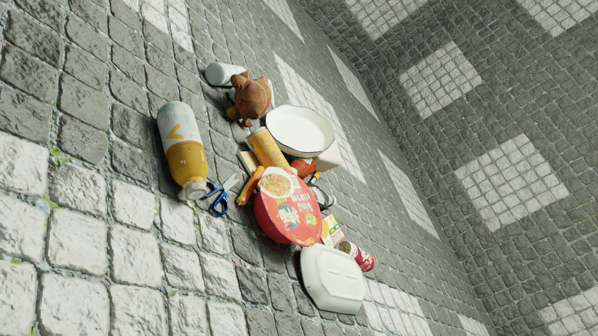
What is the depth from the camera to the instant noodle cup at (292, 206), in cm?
94.3
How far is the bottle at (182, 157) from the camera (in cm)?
76.2
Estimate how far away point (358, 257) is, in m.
1.167
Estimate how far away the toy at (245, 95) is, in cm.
111.7
